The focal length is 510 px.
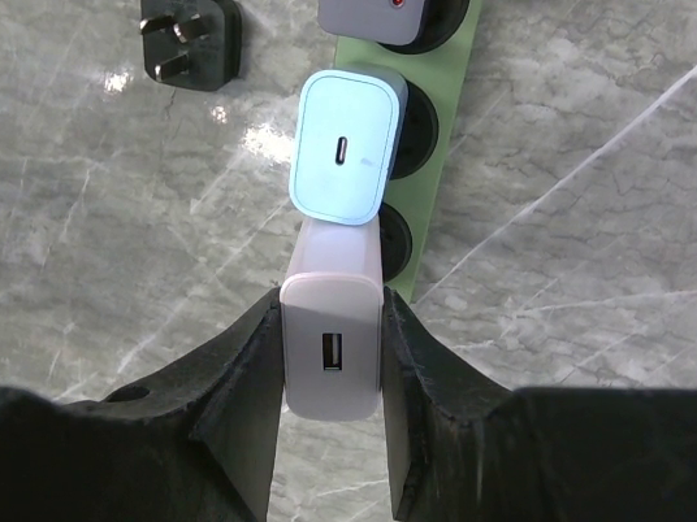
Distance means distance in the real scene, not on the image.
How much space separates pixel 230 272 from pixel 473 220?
0.12 m

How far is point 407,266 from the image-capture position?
0.20m

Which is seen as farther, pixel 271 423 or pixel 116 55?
pixel 116 55

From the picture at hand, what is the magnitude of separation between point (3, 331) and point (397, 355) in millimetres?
294

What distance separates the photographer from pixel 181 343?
277mm

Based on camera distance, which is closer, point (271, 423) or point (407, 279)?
point (271, 423)

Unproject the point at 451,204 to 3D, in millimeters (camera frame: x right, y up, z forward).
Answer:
(44, 24, 217)

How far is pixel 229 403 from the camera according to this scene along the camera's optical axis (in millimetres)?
80

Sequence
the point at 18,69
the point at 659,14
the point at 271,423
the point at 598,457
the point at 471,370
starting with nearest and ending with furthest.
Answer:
1. the point at 598,457
2. the point at 471,370
3. the point at 271,423
4. the point at 659,14
5. the point at 18,69

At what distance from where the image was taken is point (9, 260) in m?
0.28

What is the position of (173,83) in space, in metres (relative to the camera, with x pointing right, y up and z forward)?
(-0.070, 0.071, 0.201)

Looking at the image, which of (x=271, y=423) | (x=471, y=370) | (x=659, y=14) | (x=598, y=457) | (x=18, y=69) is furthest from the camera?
(x=18, y=69)

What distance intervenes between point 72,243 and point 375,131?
198 millimetres

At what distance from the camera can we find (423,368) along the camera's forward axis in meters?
0.09

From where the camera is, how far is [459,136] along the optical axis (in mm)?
205

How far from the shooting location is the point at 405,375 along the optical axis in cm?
8.6

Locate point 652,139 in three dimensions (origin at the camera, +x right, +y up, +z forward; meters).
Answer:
(0.117, 0.047, 0.192)

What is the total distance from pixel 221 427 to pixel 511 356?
19.3 cm

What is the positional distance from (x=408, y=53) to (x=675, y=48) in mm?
98

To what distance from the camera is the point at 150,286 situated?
266 mm

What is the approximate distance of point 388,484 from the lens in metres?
0.29

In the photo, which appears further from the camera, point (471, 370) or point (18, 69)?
point (18, 69)

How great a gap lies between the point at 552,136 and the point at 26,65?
0.23 metres
